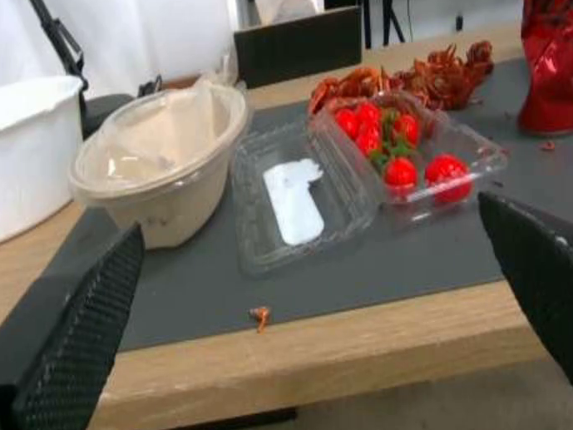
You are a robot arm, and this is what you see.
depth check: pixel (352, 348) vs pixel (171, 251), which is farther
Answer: I think pixel (171, 251).
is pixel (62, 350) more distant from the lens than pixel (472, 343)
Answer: no
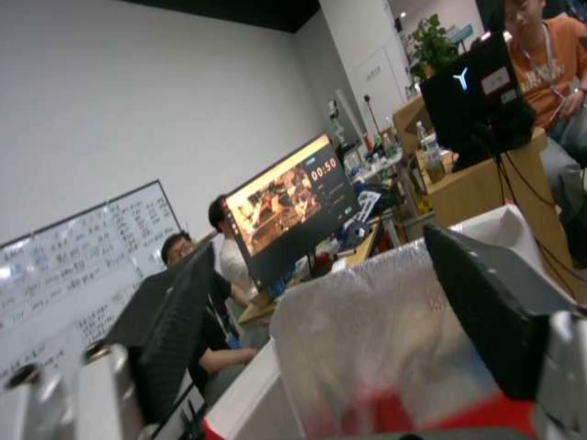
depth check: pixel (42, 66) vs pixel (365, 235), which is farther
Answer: I think pixel (42, 66).
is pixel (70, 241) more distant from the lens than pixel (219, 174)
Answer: no
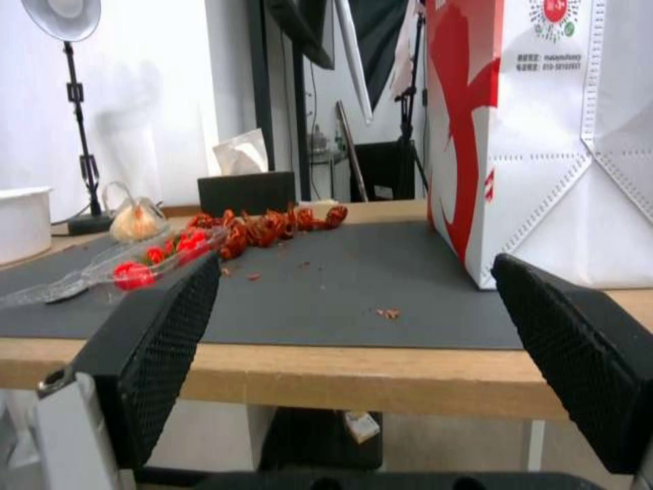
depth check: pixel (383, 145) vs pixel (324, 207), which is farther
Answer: I think pixel (383, 145).
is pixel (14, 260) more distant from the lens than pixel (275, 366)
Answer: yes
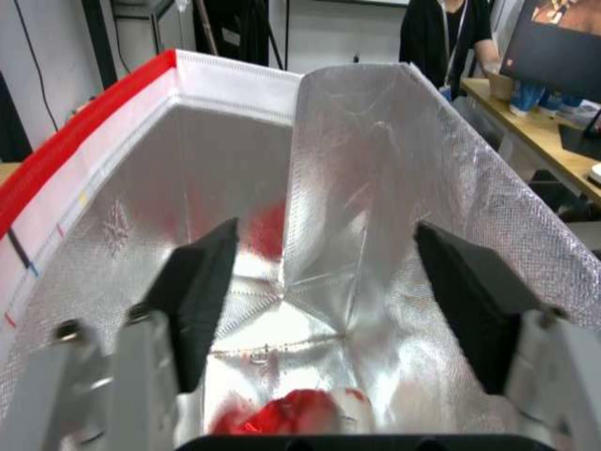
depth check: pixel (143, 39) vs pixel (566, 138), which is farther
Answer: I think pixel (143, 39).
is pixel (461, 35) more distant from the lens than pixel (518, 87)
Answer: yes
